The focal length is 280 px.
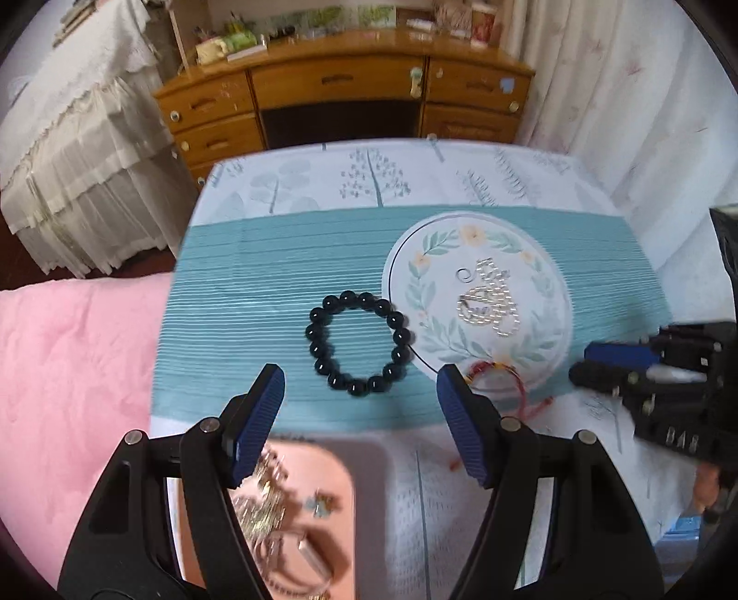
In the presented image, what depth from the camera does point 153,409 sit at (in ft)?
0.66

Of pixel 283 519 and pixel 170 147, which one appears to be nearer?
pixel 283 519

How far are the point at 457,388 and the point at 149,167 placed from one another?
112.5cm

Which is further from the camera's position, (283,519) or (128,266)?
(128,266)

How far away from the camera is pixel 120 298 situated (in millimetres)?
406

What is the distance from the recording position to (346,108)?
727 millimetres

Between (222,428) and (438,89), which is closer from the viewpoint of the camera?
(222,428)

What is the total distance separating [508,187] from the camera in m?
0.33

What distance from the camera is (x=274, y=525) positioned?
14.2 cm

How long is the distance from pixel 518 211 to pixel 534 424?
252 millimetres

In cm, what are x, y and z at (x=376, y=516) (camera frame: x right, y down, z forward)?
(1.1, 17.0, 16.4)

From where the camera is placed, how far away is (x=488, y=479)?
6.0 centimetres

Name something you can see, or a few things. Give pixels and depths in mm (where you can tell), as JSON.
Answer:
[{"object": "round floral mat", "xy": [544, 277], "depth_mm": 263}, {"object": "pink quilt", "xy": [69, 369]}, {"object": "pink tray", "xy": [344, 531], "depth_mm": 156}, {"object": "black bead bracelet", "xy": [360, 344]}, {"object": "red string bracelet", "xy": [496, 374]}, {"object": "pearl necklace", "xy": [489, 303]}]

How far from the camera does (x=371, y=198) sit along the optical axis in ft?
1.05

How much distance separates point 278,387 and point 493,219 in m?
0.30

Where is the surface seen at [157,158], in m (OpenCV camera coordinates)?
(-0.747, -0.486, 0.754)

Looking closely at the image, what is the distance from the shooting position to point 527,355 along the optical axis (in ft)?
0.73

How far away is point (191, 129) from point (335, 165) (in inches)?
28.74
